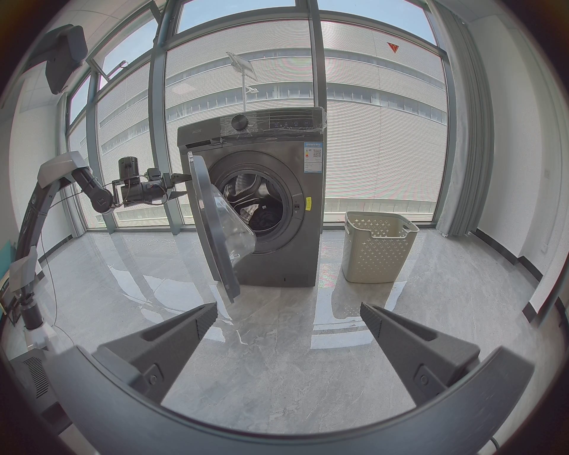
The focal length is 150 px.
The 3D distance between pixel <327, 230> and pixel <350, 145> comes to 78.0 centimetres.
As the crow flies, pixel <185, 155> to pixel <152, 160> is 125.7 centimetres.
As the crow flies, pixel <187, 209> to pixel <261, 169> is 133.3 centimetres.
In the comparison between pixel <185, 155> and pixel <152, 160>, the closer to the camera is pixel <185, 155>.
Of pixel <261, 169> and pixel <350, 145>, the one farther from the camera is pixel <350, 145>.
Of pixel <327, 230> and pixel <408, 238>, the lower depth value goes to pixel <408, 238>.
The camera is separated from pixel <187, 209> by 148.3 centimetres.
